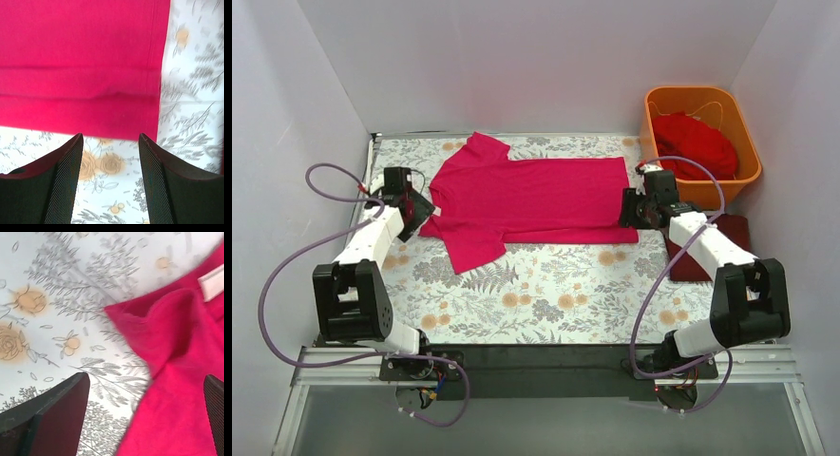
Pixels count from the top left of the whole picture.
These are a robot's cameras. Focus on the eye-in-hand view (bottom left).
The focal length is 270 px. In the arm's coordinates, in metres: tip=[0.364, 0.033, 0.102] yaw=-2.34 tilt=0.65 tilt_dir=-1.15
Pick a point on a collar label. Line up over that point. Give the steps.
Collar label: pixel (216, 282)
Going straight down, the gripper lands at: (118, 343)
Error right in the picture ≈ 0.074 m
Error up in the picture ≈ 0.051 m
Picture right, in the arm's axes = (cos(yaw), sin(yaw)) = (cos(-2.34), sin(-2.34)) = (-0.696, -0.718)
Picture up, in the arm's axes = (-sin(yaw), cos(yaw)) = (0.718, -0.696)
Move = error right × picture right + error up × picture up = 0.074 × (-0.696, -0.718) + 0.051 × (0.718, -0.696) = (-0.015, -0.089) m
New position = tip + move = (0.364, 0.033) + (-0.015, -0.089) = (0.349, -0.056) m
Distance to move = √((-0.015)² + (-0.089)²) = 0.090 m
Lined up before moving (within 0.02 m)? 0.090 ≥ 0.02, so no
